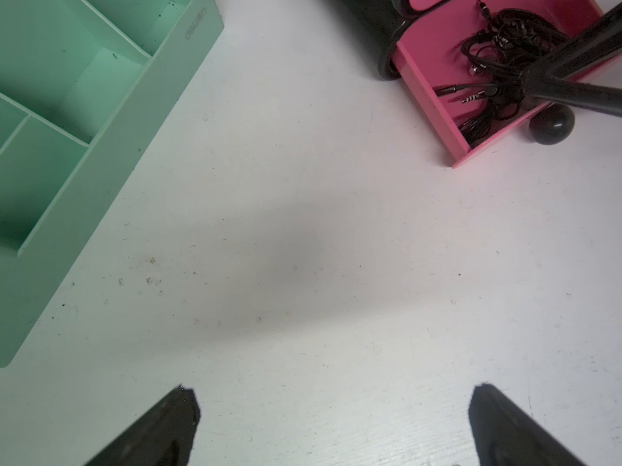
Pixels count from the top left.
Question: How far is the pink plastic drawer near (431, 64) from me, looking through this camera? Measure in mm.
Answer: The pink plastic drawer near (431, 64) is at a depth of 268 mm.

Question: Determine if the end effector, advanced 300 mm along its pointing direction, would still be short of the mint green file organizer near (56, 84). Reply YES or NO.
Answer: NO

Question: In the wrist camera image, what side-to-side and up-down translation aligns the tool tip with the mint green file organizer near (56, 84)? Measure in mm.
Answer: The horizontal and vertical correction to target the mint green file organizer near (56, 84) is 216 mm left and 84 mm up.

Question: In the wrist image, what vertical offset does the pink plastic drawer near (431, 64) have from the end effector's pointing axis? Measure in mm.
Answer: In the gripper's frame, the pink plastic drawer near (431, 64) sits relative to its pointing line, up or down, at 99 mm up.

